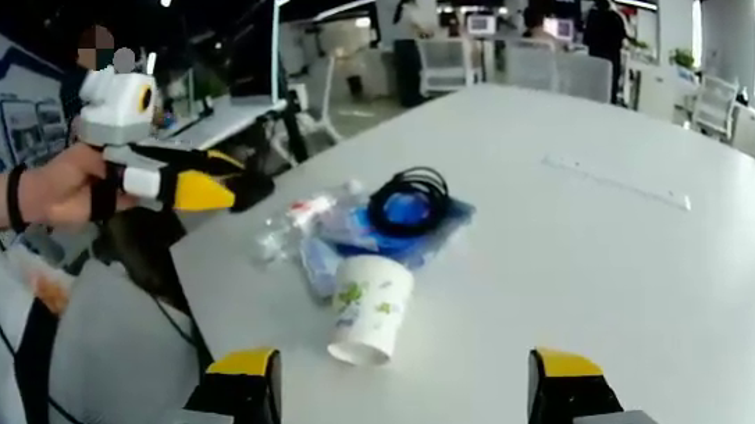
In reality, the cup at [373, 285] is 0.060m wide.
